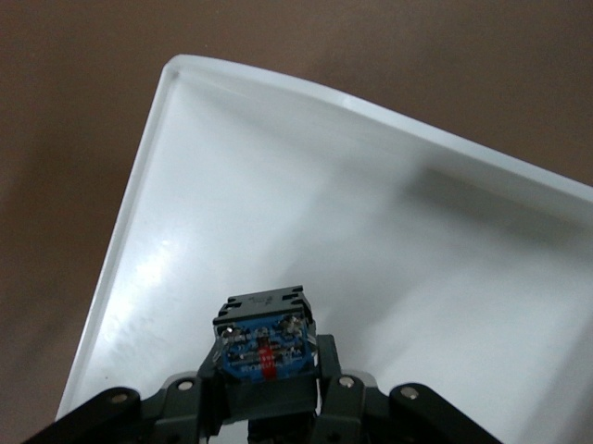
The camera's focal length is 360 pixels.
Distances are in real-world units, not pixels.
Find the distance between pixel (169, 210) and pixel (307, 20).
approximately 8.7 in
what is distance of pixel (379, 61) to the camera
approximately 12.2 in
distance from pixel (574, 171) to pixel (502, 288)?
approximately 8.4 in
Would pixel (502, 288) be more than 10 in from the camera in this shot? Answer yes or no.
no
